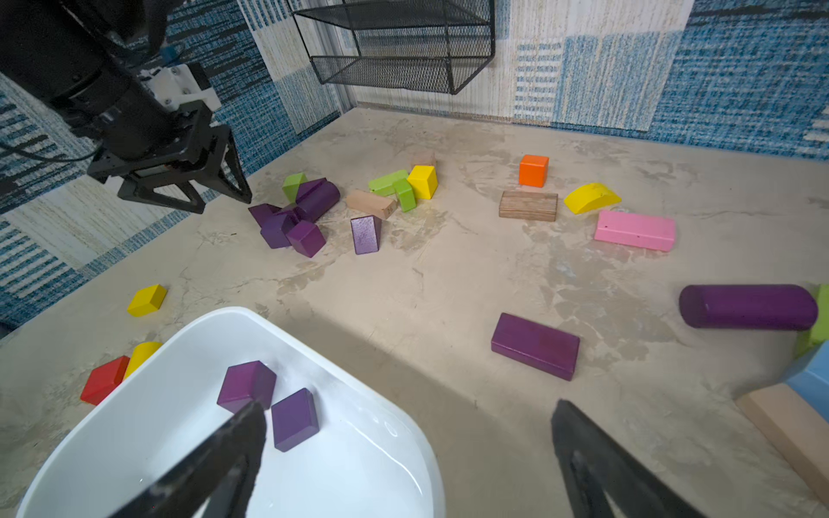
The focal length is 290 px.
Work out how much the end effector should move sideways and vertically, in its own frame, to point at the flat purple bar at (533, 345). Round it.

4 in right / 3 in down.

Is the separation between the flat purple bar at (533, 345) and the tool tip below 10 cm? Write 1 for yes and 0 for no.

0

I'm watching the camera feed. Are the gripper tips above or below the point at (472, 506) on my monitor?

Above.

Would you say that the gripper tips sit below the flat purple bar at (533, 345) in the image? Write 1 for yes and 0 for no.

1.

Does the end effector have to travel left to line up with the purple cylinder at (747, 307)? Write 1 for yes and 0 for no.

0

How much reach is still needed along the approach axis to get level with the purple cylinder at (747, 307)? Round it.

4 in.

